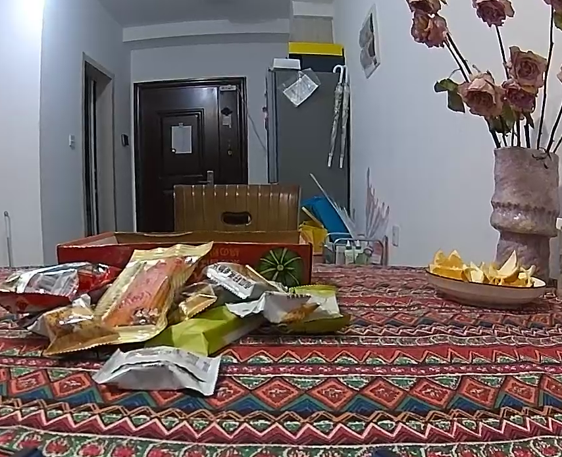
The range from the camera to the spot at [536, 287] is 57.2 centimeters.
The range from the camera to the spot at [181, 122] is 502.5 centimeters.
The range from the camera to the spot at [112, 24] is 426.6 centimeters.
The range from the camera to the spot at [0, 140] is 278.9 centimeters.
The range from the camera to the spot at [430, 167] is 170.0 centimeters.
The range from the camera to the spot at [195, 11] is 443.6 centimeters.
